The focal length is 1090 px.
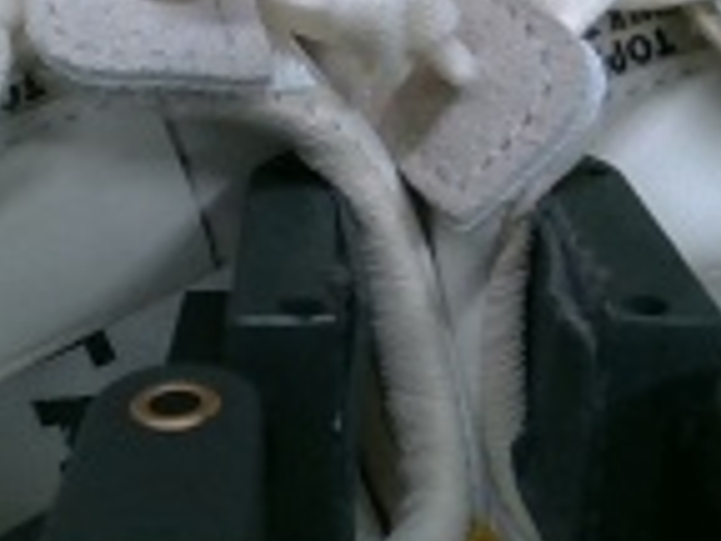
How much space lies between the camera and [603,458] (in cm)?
7.9

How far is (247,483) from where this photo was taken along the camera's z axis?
65 millimetres

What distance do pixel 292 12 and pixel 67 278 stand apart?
0.031 meters

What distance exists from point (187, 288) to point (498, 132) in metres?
0.031

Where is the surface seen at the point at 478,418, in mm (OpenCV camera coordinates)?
(10, 13, 97)

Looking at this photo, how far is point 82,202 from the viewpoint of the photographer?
0.313ft

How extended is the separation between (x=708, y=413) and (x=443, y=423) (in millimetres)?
26

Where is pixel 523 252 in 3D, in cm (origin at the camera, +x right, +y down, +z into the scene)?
(1.4, -0.2, 9.4)

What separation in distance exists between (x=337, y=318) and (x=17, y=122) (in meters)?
0.036

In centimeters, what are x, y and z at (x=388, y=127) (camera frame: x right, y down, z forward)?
(0.2, -1.3, 10.0)

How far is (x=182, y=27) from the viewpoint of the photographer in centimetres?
9.1

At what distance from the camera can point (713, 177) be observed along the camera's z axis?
0.105 m

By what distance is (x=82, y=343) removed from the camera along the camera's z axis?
0.326 ft

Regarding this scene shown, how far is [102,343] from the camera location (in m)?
0.101

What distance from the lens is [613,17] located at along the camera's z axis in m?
0.106

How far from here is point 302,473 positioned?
80 millimetres

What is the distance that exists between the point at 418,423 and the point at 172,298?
0.081 feet
